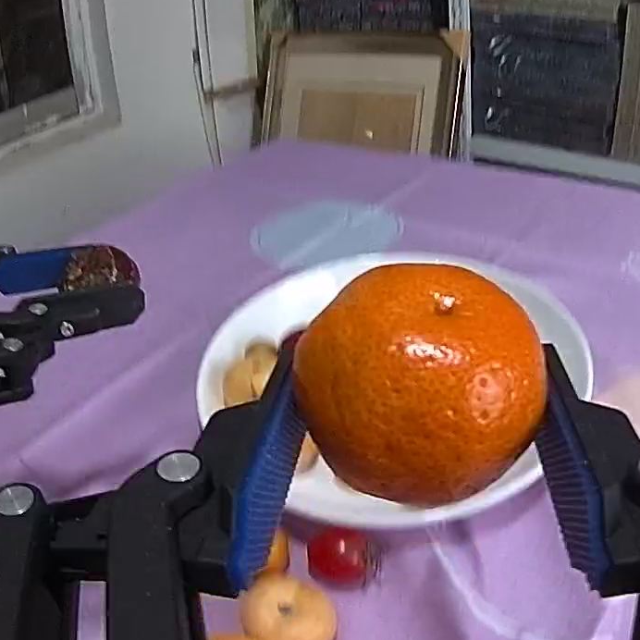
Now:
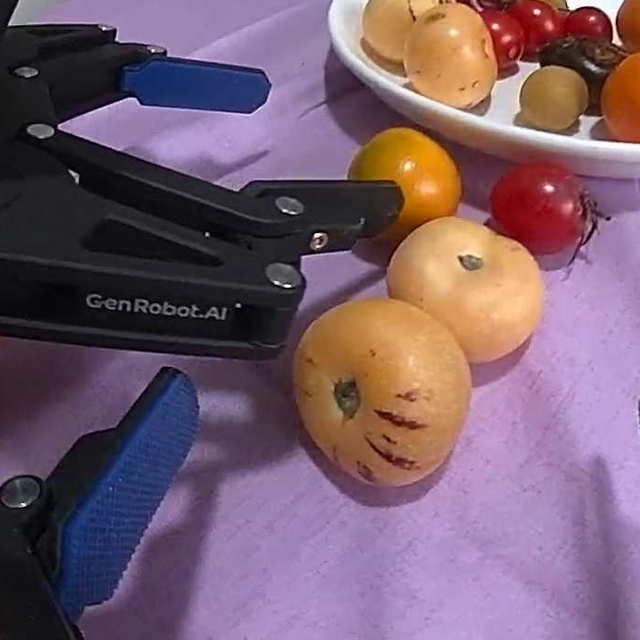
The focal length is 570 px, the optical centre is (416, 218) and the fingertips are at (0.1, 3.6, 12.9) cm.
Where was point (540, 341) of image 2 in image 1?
out of view
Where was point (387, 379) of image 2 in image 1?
out of view
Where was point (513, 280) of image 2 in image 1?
[311, 618]
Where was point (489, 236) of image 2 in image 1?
[298, 588]
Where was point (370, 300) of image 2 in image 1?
[229, 636]
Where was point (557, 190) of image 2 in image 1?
[347, 548]
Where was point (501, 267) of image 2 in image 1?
[304, 611]
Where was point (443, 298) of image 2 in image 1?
[270, 631]
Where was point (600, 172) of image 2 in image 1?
[386, 527]
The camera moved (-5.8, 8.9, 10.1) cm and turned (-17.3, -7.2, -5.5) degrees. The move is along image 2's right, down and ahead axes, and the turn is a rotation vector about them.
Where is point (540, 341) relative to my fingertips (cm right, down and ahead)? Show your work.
Match in image 1: out of view, so can't triangulate
Estimated depth: about 16.8 cm
Right of the camera: about 3.8 cm
Down from the camera: about 3.8 cm
Offset = (right, down, depth) - fingertips = (3.8, 3.8, 16.8) - (0.1, 3.6, 12.9) = (3.7, 0.2, 3.9) cm
Between the fingers? no
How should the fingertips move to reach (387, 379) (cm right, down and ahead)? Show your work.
Match in image 1: out of view, so can't triangulate
Estimated depth: about 12.1 cm
Right of the camera = (x - centre x) * depth / focal length = (387 - 416) * 12.1 / 570 = -0.6 cm
Down from the camera = (y - centre y) * depth / focal length = (379 - 218) * 12.1 / 570 = 3.4 cm
Offset = (right, down, depth) - fingertips = (-0.6, 3.4, 12.1) - (0.1, 3.6, 12.9) = (-0.7, -0.2, -0.8) cm
Between the fingers? yes
